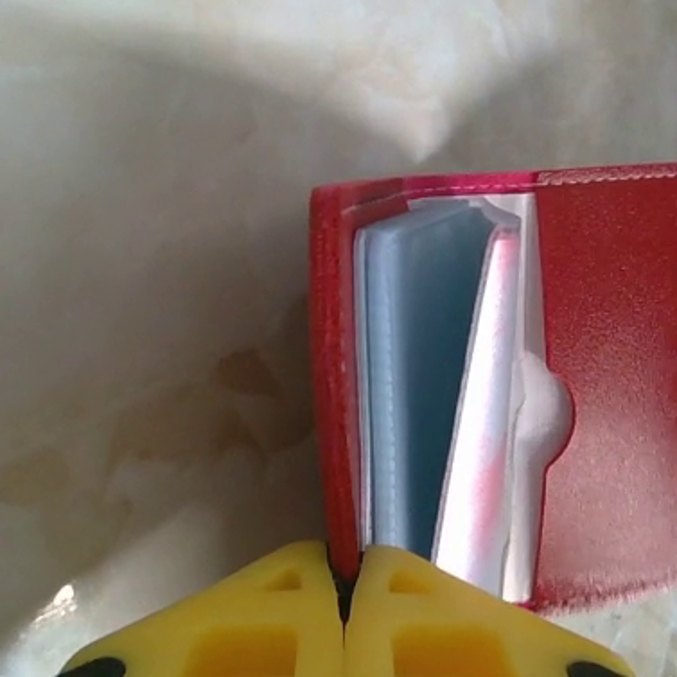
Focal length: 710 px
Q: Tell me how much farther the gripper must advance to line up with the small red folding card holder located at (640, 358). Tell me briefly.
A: Around 0.06 m to go.
